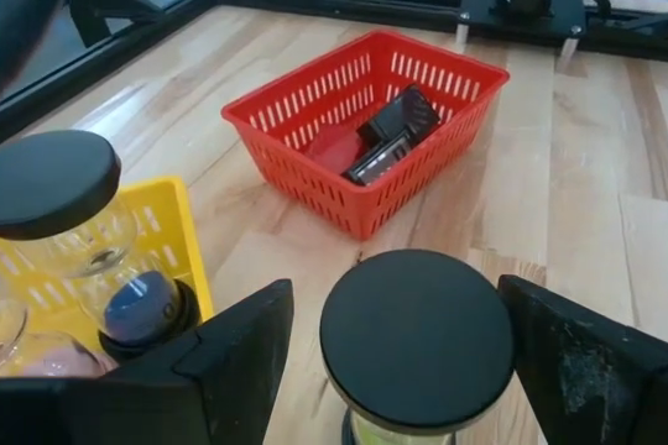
Input: Across the image, toward the black lid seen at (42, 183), which way does the red basket seen at (337, 90) need to go? Left or right?
Output: left
Input: Which way in the image, up or down, should the robot move the red basket seen at (337, 90) to put it at the black lid?
Output: down
Input: Would advancing the gripper 3.8 inches along its pointing direction leave the fingertips short of the point level with the red basket seen at (337, 90)? Answer yes or no.
Output: yes
Input: Would the fingertips end up beyond the black lid if the gripper moved forward exactly 0.5 inches? Answer yes or no.
Output: no
